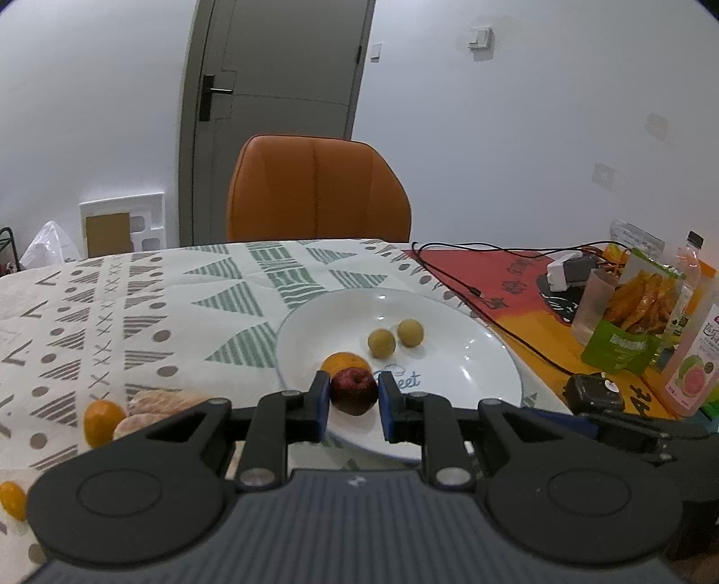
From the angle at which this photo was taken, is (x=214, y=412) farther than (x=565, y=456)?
Yes

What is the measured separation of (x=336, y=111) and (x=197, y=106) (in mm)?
724

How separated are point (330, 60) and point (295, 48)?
0.20 meters

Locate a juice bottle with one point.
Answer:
[692, 355]

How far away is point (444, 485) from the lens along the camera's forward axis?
57 mm

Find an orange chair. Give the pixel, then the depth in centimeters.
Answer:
[317, 191], 79.5 centimeters

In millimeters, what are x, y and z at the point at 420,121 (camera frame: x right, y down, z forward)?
(256, -715, 1189)

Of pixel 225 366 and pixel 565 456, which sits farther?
pixel 225 366

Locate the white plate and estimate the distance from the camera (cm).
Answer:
(490, 359), 29.4 cm

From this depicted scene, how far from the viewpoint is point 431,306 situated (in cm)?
34.9

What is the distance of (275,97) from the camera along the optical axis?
1394 mm

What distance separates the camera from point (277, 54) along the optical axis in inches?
50.10

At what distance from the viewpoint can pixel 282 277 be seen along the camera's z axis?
40.8 cm

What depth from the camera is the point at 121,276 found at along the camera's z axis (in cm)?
35.7

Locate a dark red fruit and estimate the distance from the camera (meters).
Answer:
(354,390), 0.132 meters

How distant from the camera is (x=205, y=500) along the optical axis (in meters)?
0.05

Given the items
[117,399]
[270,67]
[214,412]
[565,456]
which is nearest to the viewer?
[565,456]

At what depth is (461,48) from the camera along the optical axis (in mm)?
905

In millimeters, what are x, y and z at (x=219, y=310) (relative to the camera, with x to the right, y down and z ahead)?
(-144, 11, 330)

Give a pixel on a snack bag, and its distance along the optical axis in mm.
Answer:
(633, 314), 316 mm

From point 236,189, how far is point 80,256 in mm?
1240

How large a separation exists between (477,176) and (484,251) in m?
0.46
